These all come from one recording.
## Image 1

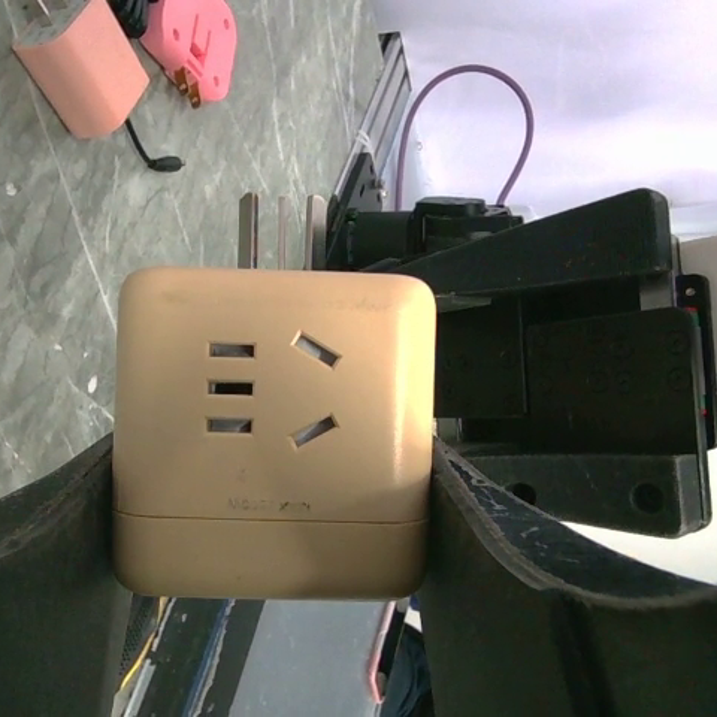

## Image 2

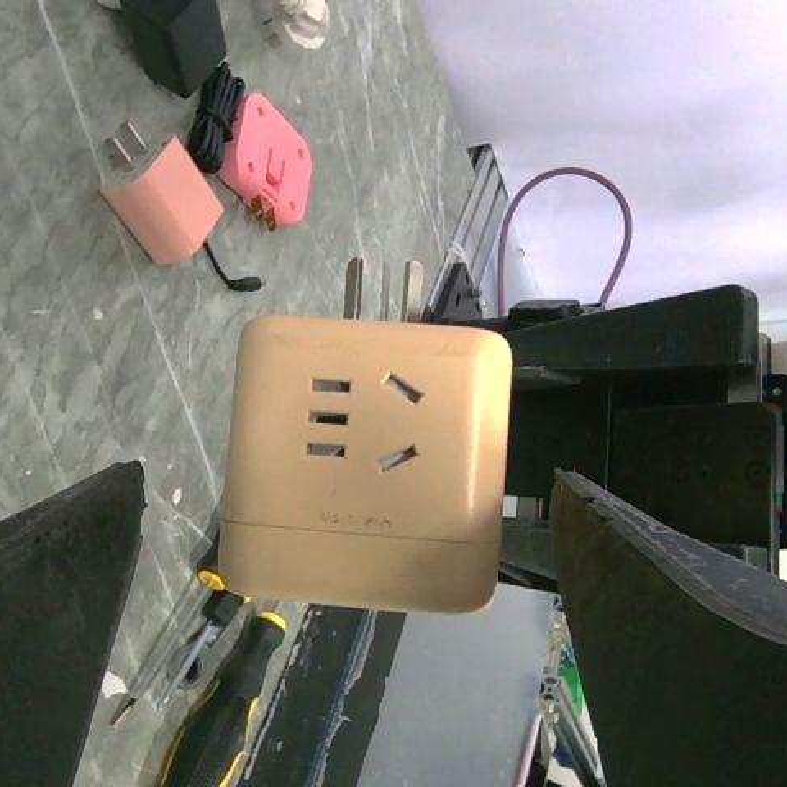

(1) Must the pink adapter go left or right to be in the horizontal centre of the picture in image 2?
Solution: right
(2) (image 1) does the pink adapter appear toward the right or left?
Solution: left
